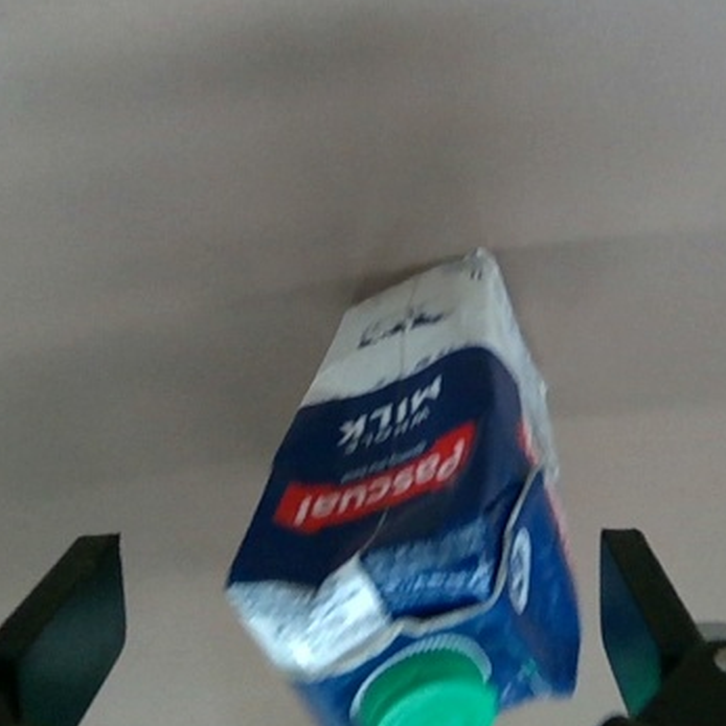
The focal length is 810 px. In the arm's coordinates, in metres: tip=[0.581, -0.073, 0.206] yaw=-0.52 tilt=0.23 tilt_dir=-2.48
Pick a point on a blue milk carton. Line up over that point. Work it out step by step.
Blue milk carton: at (402, 576)
Where the gripper would land: (426, 233)
Error right in the image ≈ 0.008 m (measured in the arm's xy plane; from this camera angle, the point appears left of the landing spot)
Error up in the image ≈ -0.016 m
Image right, in the arm's axes = (cos(yaw), sin(yaw)) = (cos(-0.52), sin(-0.52)) = (0.868, -0.497)
Image up, in the arm's axes = (-sin(yaw), cos(yaw)) = (0.497, 0.868)
Move = error right · image right + error up · image up = 0.008 · (0.868, -0.497) + (-0.016) · (0.497, 0.868) = (-0.001, -0.018) m
New position = tip + move = (0.581, -0.073) + (-0.001, -0.018) = (0.580, -0.091) m
Length of the move = √((-0.001)² + (-0.018)²) = 0.018 m
Lined up to begin with (within 0.02 m)? 0.018 < 0.02, so yes
